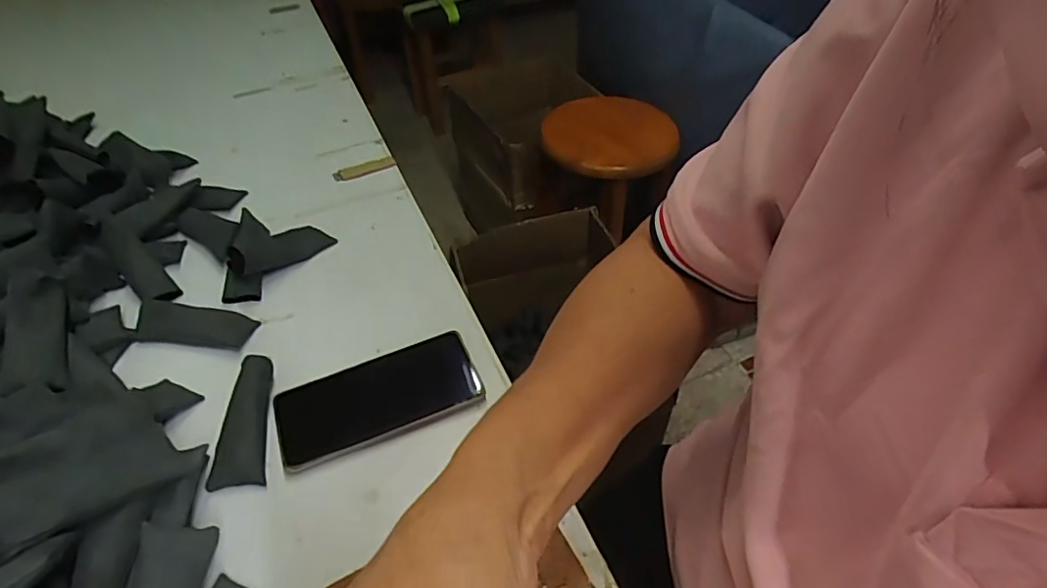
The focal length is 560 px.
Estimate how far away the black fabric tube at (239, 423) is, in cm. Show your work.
Edges: (247, 355), (238, 486)
True span across the view ≈ 10.2 cm
Span in the image = √((247 - 238)² + (486 - 355)²) = 131 px
Depth = focal length × true span / span in the image = 560 × 10.2 / 131 = 43.6 cm
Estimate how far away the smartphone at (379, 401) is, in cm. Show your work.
Edges: (277, 438), (473, 365)
True span across the view ≈ 17.1 cm
Span in the image = √((473 - 277)² + (438 - 365)²) = 209 px
Depth = focal length × true span / span in the image = 560 × 17.1 / 209 = 45.8 cm
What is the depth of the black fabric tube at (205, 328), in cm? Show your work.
Edges: (138, 317), (257, 328)
True span across the view ≈ 10.9 cm
Span in the image = √((257 - 138)² + (328 - 317)²) = 120 px
Depth = focal length × true span / span in the image = 560 × 10.9 / 120 = 50.9 cm
